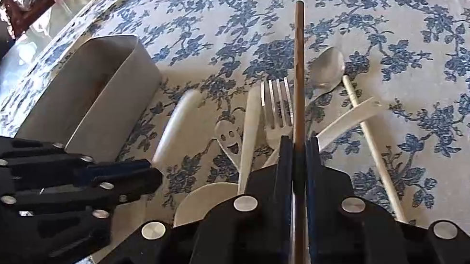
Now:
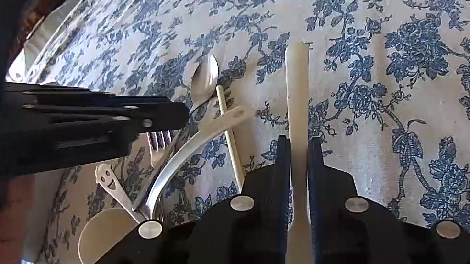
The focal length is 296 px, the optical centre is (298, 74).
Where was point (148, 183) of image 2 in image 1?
[260, 163]
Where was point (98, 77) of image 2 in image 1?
[175, 43]
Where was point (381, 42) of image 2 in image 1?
out of view
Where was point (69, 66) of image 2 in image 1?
[128, 24]
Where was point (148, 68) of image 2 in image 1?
[246, 44]
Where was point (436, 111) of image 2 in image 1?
out of view
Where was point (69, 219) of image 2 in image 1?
hidden
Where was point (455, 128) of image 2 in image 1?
out of view
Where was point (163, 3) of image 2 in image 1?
out of view
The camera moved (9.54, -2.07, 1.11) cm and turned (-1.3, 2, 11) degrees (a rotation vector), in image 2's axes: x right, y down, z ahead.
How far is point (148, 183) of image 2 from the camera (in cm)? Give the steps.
Same point in image 1: (260, 163)
Lens distortion: too large to triangulate
Depth by eye: about 19.4 cm
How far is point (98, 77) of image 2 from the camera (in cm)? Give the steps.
Same point in image 1: (175, 43)
Lens distortion: too large to triangulate
Depth by eye: about 32.8 cm
